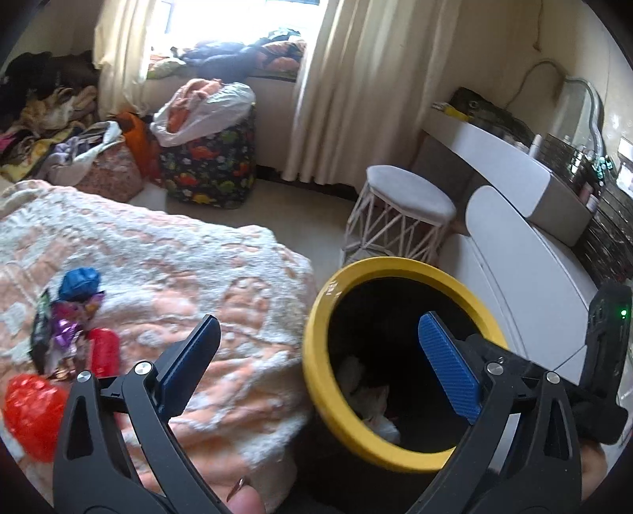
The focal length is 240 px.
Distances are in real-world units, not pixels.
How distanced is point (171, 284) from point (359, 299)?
8.96 inches

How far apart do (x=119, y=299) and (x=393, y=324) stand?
373mm

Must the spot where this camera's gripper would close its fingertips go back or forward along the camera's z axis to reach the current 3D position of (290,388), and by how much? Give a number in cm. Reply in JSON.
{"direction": "forward", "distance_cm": 7.3}

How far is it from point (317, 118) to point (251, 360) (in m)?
1.141

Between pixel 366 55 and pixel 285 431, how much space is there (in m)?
1.310

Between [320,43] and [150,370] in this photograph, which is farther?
[320,43]

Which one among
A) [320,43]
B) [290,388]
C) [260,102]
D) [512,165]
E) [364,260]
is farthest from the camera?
[260,102]

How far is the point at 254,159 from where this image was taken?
1.216 metres

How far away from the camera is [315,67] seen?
88.5 cm

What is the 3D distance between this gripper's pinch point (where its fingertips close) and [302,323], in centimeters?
11.5

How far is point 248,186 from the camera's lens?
1.214 meters

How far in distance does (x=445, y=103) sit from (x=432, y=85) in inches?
4.81

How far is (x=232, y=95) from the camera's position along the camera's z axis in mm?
849

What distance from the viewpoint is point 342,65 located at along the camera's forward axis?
88.6 cm

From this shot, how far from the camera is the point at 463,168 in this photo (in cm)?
119.1

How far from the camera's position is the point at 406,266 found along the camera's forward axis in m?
0.317

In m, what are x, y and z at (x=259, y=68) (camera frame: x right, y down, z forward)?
(-0.305, -0.992, 1.017)

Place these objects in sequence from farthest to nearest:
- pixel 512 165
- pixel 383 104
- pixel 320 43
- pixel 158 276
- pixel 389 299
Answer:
pixel 383 104 → pixel 320 43 → pixel 512 165 → pixel 389 299 → pixel 158 276

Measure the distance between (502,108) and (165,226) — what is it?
1.692 m

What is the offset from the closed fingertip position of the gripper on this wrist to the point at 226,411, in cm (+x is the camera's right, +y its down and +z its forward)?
(-7.0, 9.0, 2.2)

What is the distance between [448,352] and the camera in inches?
3.17

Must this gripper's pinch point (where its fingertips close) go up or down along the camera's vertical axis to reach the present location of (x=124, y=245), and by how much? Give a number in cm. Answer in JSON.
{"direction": "up", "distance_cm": 4.3}

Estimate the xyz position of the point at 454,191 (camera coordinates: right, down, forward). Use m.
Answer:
(0.850, -0.370, 1.292)

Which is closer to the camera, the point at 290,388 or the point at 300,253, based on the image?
the point at 290,388

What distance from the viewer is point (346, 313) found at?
0.979ft

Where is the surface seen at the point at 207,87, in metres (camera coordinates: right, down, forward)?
(-0.471, -0.713, 0.807)

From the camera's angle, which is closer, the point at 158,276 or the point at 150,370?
the point at 150,370
